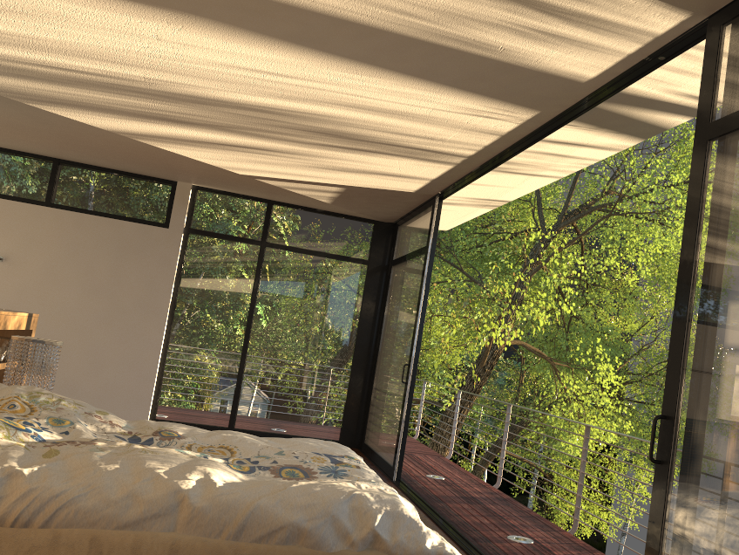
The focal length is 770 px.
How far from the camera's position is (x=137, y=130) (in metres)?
4.70

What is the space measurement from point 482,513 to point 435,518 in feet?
1.91

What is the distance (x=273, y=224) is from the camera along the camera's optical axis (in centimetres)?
838

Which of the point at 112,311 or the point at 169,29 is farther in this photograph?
the point at 112,311

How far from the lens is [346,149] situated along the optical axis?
5.08 metres

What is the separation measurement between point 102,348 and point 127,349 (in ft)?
0.76

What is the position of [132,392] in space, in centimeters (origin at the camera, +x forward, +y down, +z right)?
(793, 114, -234)

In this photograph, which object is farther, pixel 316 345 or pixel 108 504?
pixel 316 345

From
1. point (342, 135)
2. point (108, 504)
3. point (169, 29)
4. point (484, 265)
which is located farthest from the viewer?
point (484, 265)

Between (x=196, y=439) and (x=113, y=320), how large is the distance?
4.97 m

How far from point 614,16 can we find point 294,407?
621 centimetres

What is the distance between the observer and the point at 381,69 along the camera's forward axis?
11.4 ft

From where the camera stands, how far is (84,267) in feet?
26.0

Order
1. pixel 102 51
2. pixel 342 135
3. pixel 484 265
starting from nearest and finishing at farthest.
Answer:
pixel 102 51 → pixel 342 135 → pixel 484 265

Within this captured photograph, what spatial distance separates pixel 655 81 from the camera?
139 inches

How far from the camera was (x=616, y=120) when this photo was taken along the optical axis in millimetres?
4248

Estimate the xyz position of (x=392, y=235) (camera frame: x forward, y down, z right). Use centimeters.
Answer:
(859, -47, 26)

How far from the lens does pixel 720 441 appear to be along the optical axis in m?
2.30

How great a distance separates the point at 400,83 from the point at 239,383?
519 centimetres

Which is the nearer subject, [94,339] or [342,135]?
[342,135]

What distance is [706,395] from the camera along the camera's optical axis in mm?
2404

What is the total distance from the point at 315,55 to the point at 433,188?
3.23m

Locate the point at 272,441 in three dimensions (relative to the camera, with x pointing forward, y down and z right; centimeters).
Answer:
(371, 78, -46)
